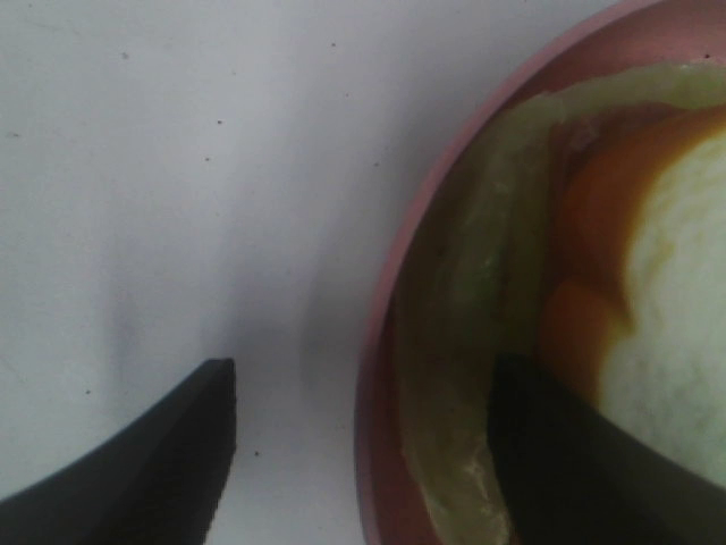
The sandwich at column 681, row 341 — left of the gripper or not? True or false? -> false
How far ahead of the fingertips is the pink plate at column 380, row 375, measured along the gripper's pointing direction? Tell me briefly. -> 1.3cm ahead.
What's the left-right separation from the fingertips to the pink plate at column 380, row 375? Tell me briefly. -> Roughly 0.4cm right.
